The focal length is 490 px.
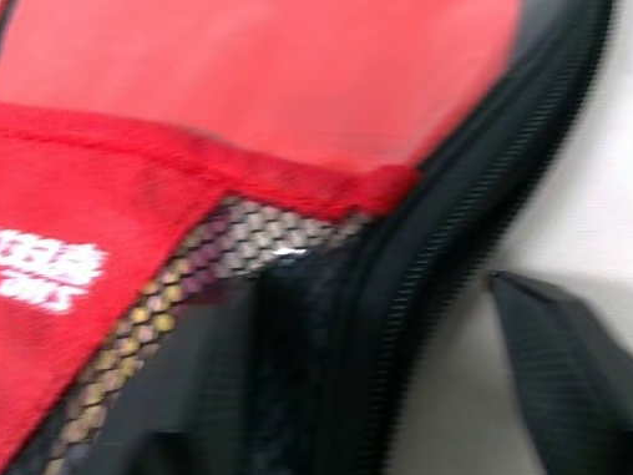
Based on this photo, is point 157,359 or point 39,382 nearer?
point 157,359

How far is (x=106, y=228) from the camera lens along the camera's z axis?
0.111m

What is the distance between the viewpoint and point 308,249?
0.329 ft

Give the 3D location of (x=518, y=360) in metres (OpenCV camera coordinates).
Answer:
(0.037, 0.022, 0.088)

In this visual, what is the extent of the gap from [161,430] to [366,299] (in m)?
0.044

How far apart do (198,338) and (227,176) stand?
1.75 inches

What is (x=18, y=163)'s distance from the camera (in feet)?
0.413

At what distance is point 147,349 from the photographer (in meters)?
0.099

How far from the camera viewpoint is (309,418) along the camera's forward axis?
0.090 meters

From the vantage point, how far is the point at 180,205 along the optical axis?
10.9cm

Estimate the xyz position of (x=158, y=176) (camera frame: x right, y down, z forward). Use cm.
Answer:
(-3.6, -1.4, 11.4)

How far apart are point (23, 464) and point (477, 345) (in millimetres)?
94

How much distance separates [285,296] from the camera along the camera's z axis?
0.314ft

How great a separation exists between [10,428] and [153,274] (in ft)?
0.132

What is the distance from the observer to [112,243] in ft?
0.356

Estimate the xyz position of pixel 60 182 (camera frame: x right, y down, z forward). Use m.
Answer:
(-0.063, -0.013, 0.120)

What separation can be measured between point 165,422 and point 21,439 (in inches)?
2.05

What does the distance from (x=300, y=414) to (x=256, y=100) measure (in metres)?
0.075

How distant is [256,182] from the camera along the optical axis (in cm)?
10.7

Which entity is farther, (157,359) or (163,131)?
(163,131)

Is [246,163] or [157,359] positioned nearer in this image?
[157,359]
